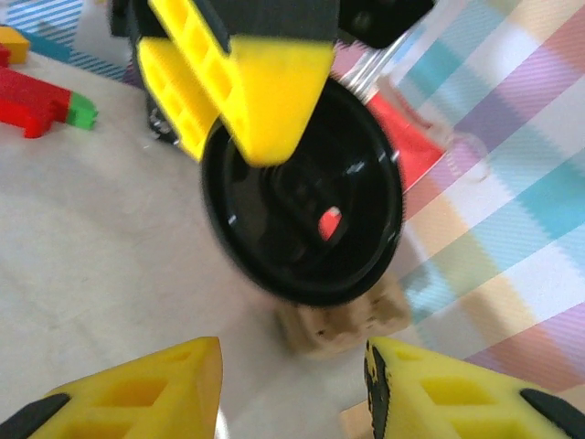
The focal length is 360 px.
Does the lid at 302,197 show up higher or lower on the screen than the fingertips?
higher
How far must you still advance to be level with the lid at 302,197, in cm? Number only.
7.1
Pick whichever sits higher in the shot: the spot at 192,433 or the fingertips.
the fingertips
